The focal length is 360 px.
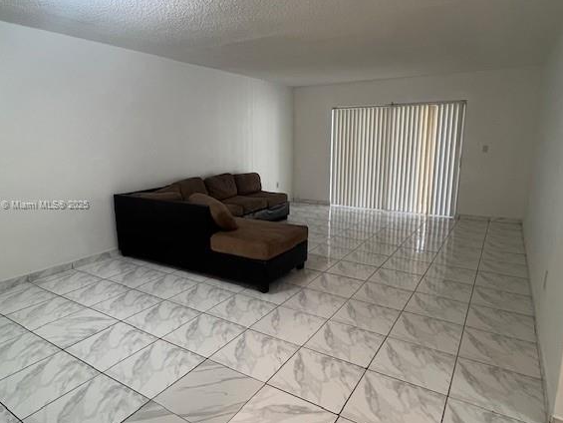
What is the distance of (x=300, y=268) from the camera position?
3.82 m

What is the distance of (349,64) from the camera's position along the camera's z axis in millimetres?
5010

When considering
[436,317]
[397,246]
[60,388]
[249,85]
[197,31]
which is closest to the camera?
[60,388]

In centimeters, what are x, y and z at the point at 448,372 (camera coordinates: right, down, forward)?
(101, 97, 221)

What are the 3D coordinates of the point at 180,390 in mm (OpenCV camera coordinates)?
(-573, 1014, 2014)

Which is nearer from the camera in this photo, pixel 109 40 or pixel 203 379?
pixel 203 379

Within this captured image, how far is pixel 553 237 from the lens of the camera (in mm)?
2459

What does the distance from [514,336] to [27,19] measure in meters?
4.68

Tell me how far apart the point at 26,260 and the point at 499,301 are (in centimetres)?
441

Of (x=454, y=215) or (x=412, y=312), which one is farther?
(x=454, y=215)

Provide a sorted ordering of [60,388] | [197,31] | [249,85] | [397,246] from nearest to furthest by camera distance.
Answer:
1. [60,388]
2. [197,31]
3. [397,246]
4. [249,85]

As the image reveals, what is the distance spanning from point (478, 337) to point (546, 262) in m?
0.74

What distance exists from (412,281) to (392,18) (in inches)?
95.6

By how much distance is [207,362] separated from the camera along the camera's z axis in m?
2.26

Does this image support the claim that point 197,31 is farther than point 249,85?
No

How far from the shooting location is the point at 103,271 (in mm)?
3735

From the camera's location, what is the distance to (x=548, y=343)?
7.11ft

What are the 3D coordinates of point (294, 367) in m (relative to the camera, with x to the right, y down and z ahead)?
(0.08, 0.96, 2.22)

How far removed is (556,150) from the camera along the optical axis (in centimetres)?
294

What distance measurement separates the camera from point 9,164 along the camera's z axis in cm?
318

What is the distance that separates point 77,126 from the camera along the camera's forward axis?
3.68 m

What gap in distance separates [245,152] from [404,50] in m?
3.10

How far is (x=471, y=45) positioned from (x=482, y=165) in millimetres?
2462
